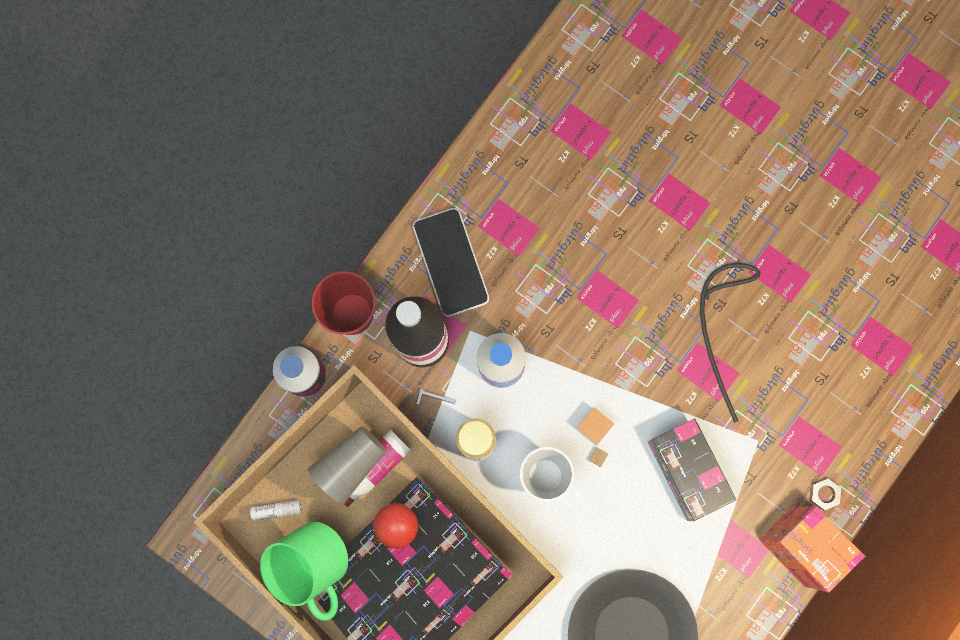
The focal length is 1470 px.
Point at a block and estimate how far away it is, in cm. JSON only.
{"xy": [595, 426], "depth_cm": 205.0}
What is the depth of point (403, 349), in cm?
191.6
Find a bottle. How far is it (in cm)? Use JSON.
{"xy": [417, 331], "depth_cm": 187.4}
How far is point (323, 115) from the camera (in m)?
3.106
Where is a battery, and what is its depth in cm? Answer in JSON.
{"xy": [276, 510], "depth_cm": 205.7}
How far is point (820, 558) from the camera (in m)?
1.897
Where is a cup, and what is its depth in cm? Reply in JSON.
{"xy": [344, 303], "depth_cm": 211.5}
